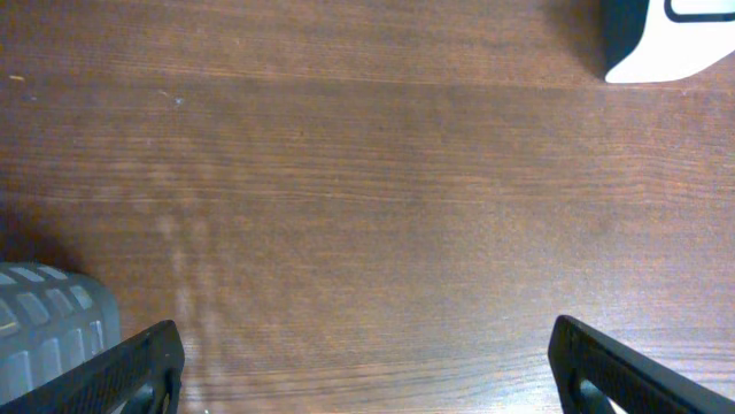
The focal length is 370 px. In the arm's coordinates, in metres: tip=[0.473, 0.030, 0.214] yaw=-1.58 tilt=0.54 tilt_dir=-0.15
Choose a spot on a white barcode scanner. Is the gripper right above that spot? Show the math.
White barcode scanner: pixel (670, 36)
Spot straight below the gripper: (346, 267)
Error right in the picture ~ 0.247 m
Error up in the picture ~ 0.182 m
Picture right, in the arm's axes = (cos(yaw), sin(yaw)) = (cos(-1.58), sin(-1.58)) = (-0.009, -1.000)
Picture up, in the arm's axes = (-sin(yaw), cos(yaw)) = (1.000, -0.009)
Move = error right * picture right + error up * picture up = 0.247 * (-0.009, -1.000) + 0.182 * (1.000, -0.009) = (0.180, -0.249) m
Target = tip + move = (0.473, 0.030) + (0.180, -0.249) = (0.653, -0.219) m
Length of the move = sqrt(0.180**2 + (-0.249)**2) = 0.307 m
Lined up (within 0.02 m)? 0.307 >= 0.02, so no
